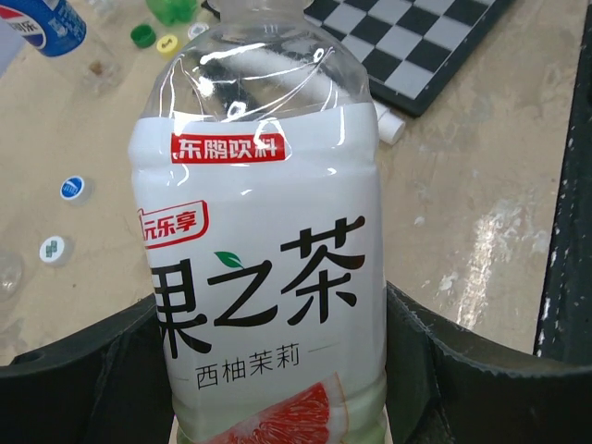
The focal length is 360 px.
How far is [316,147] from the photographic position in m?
0.084

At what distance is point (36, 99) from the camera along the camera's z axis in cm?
47.2

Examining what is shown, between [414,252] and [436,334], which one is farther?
[414,252]

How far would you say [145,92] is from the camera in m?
0.442

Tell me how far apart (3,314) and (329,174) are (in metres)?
0.432

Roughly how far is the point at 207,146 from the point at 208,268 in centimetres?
2.9

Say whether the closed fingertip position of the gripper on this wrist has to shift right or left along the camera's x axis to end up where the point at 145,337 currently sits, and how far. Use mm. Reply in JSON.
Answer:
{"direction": "left", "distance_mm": 34}

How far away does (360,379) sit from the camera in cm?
10.1

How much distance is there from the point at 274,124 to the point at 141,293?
315 mm

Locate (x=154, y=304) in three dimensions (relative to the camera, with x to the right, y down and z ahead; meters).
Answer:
(-0.045, 0.024, 0.109)

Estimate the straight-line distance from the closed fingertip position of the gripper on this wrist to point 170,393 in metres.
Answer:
0.056

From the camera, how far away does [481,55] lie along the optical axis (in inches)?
14.96

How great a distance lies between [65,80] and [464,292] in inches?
21.46

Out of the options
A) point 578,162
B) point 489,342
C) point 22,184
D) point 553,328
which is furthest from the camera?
point 22,184

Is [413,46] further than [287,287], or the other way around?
[413,46]

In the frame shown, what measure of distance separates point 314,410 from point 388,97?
32.2 cm

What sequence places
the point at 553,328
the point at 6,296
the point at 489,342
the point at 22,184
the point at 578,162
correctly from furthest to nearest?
the point at 22,184, the point at 6,296, the point at 578,162, the point at 553,328, the point at 489,342

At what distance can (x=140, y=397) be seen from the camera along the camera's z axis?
0.095 metres

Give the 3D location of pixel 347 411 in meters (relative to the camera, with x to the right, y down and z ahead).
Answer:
(0.013, 0.053, 0.101)

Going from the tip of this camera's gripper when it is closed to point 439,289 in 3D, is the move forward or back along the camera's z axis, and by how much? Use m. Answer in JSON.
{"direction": "forward", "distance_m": 0.155}

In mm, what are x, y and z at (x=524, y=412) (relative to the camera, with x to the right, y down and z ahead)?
(31, 26, 50)

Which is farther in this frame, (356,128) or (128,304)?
(128,304)

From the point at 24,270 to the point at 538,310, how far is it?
1.622 ft

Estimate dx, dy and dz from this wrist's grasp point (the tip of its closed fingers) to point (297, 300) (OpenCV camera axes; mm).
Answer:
(7, -5, -57)

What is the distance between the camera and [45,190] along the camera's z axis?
1.359 ft

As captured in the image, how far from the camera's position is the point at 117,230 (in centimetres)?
37.8

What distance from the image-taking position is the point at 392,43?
1.244 ft
